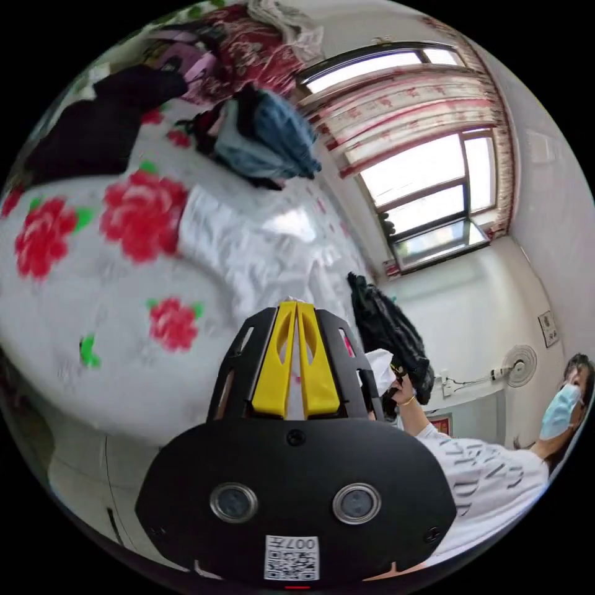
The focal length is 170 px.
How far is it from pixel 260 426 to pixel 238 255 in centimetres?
34.1

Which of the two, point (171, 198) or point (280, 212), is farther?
point (280, 212)

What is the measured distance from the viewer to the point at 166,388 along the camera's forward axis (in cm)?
16.1

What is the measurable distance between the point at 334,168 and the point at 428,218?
5.052ft

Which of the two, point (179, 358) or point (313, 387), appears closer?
point (313, 387)

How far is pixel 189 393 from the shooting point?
0.601 feet

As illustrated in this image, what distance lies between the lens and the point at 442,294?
1.786 metres

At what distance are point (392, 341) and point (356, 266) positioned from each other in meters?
0.766

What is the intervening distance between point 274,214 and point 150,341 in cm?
50.5

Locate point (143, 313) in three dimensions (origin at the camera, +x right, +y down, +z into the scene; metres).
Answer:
(-0.197, 0.015, 0.167)

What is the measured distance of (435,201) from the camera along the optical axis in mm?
1613

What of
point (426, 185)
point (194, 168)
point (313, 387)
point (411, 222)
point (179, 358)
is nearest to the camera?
point (313, 387)

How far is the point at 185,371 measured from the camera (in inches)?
7.51

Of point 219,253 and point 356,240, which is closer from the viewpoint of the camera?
point 219,253

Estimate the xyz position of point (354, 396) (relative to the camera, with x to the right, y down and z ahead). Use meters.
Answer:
(0.023, 0.039, 0.064)

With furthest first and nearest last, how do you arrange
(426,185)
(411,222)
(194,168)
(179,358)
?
1. (411,222)
2. (426,185)
3. (194,168)
4. (179,358)

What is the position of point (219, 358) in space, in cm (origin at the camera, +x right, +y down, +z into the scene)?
(-12.3, 8.6, 24.3)

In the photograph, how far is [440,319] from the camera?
172.4 cm

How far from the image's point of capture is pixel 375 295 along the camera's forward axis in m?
1.067

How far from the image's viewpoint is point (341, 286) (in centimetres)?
90.0

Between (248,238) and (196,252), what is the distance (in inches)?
5.88

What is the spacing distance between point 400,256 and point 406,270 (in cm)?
36.0

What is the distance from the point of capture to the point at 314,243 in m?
0.753
